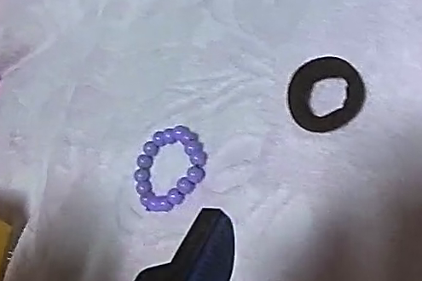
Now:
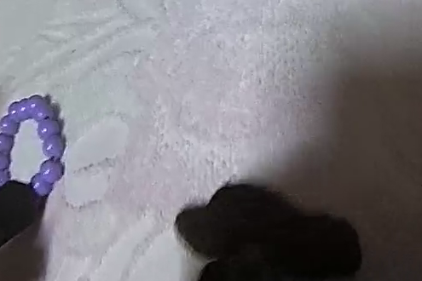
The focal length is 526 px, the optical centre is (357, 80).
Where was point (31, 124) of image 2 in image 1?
[176, 146]
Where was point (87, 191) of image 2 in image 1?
[230, 180]
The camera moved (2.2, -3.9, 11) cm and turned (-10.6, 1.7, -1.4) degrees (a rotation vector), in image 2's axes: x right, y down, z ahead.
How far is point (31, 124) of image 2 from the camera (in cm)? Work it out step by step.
Match in image 1: (176, 146)
Lens distortion: too large to triangulate
Estimated depth ≈ 21.2 cm
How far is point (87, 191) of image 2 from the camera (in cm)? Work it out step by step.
Match in image 1: (230, 180)
Lens distortion: too large to triangulate
Estimated depth ≈ 17.6 cm
